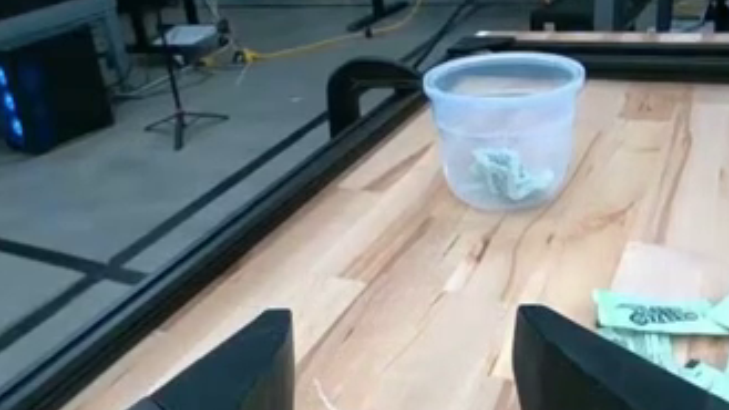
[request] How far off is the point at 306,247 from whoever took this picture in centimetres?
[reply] 47
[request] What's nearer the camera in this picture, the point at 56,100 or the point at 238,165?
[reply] point at 238,165
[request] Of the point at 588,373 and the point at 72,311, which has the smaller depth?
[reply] point at 588,373
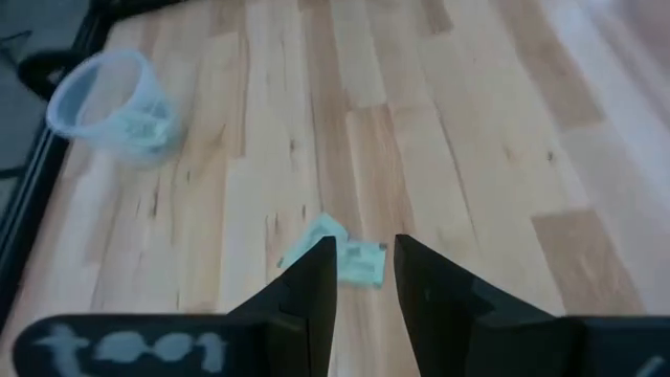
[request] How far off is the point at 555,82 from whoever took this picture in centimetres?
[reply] 31
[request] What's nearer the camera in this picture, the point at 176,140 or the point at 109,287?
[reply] point at 109,287
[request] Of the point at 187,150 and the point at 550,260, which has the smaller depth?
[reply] point at 550,260
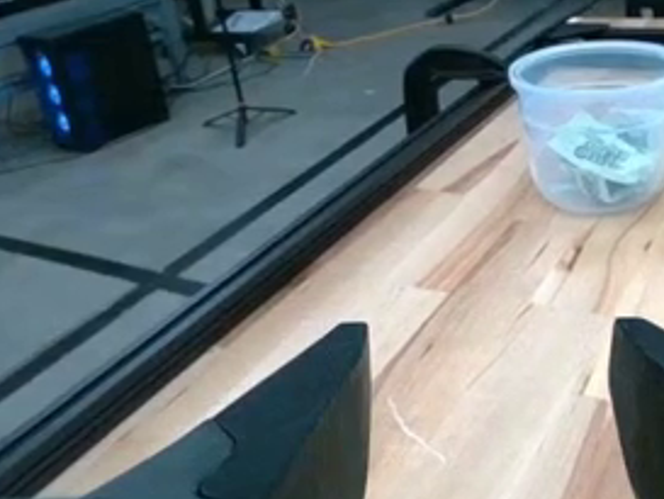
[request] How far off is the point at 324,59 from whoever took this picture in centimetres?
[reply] 395
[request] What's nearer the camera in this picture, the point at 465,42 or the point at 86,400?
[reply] point at 86,400
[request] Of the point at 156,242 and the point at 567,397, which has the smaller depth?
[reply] point at 567,397
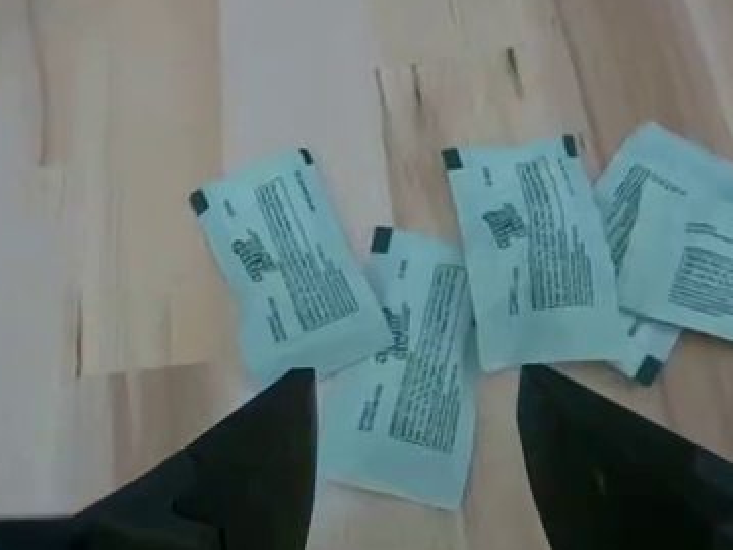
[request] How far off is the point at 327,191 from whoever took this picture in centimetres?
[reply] 17
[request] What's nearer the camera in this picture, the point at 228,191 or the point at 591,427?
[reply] point at 591,427
